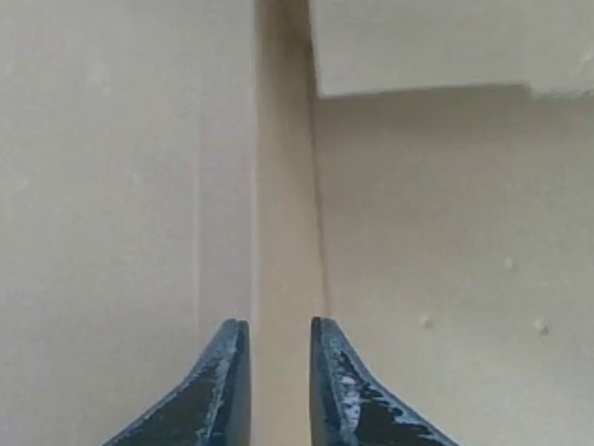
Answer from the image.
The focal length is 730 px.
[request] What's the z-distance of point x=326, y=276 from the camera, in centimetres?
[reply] about 27cm
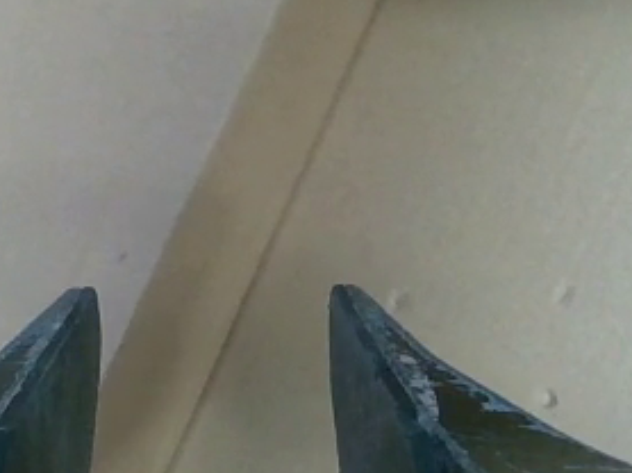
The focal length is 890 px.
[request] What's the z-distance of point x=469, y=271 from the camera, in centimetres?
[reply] about 20cm
